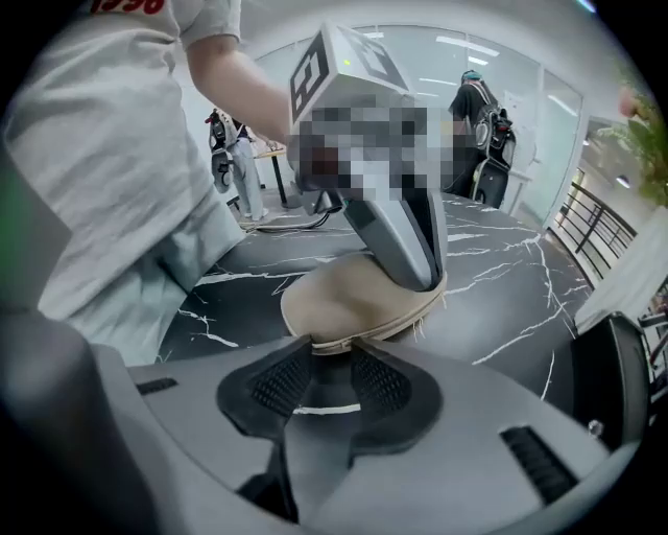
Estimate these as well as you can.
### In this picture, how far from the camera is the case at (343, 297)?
11.4 cm.

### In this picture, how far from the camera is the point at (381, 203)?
10.2 cm.

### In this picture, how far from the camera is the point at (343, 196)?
11.2 cm.

